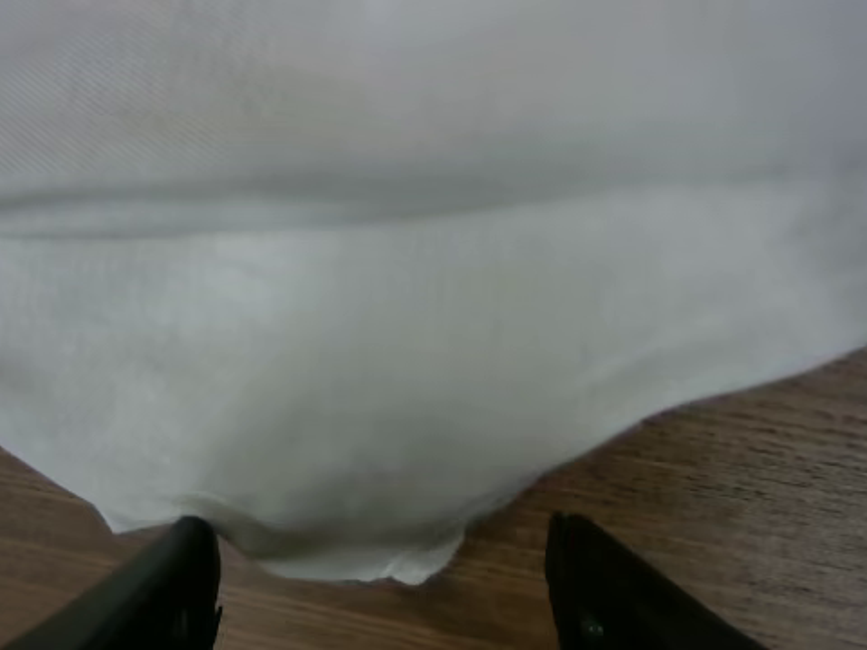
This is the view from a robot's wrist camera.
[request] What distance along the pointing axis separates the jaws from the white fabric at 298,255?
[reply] around 3.0 centimetres
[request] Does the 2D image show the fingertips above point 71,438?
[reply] no
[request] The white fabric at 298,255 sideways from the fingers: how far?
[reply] left: 1.8 centimetres
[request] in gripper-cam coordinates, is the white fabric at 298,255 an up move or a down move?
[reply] up
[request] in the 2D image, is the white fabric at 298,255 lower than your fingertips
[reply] no
